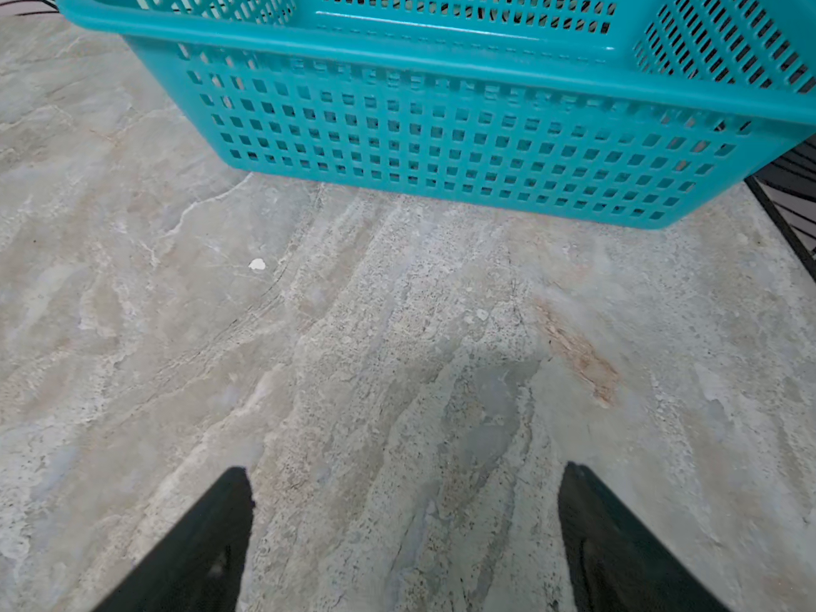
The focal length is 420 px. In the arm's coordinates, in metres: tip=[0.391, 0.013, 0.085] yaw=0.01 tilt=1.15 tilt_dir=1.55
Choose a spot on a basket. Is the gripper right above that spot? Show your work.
Basket: pixel (488, 29)
Where the gripper would land: (381, 540)
Error right in the picture ~ 0.084 m
Error up in the picture ~ 0.351 m
Picture right, in the arm's axes = (cos(yaw), sin(yaw)) = (cos(0.01), sin(0.01)) = (1.000, 0.010)
Picture up, in the arm's axes = (-sin(yaw), cos(yaw)) = (-0.010, 1.000)
Move = error right * picture right + error up * picture up = 0.084 * (1.000, 0.010) + 0.351 * (-0.010, 1.000) = (0.080, 0.352) m
Goal = tip + move = (0.391, 0.013) + (0.080, 0.352) = (0.471, 0.365) m
Distance to move = sqrt(0.080**2 + 0.352**2) = 0.361 m
Lined up (within 0.02 m)? 0.361 >= 0.02, so no
